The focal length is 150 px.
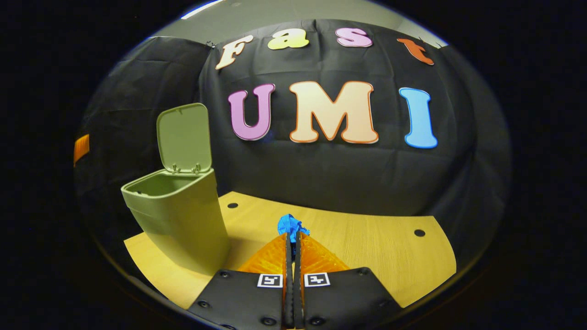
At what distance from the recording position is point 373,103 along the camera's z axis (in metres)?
0.489

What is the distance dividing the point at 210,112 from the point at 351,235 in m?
1.060

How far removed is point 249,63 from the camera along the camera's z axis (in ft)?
1.991

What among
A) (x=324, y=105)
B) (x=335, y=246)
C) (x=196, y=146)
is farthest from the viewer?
(x=324, y=105)

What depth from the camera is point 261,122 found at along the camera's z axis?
65.6 cm

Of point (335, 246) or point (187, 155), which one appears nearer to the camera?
point (187, 155)

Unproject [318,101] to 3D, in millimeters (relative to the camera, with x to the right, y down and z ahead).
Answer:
(106, -325, 563)

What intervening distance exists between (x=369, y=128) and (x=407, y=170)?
0.265 meters

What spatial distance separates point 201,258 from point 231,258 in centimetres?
14.7

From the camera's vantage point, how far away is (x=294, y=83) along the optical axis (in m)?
0.568

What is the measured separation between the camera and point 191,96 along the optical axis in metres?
0.765

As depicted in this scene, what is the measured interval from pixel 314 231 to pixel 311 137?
429 millimetres

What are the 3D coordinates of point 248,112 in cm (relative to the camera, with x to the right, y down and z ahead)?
(-22.6, -32.2, 67.2)

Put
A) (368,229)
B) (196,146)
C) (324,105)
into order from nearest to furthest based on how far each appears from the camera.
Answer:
(196,146) → (368,229) → (324,105)

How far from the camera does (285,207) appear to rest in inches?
26.00

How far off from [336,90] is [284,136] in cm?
33.5

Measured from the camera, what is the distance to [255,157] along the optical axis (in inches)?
28.04

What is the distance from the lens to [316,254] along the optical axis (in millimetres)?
96

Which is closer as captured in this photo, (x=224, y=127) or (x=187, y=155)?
(x=187, y=155)

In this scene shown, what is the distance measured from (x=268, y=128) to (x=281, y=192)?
35.7cm

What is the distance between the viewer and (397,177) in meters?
0.508

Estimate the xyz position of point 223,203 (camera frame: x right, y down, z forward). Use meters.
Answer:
(-0.355, 0.201, 0.661)

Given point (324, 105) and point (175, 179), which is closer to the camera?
point (175, 179)
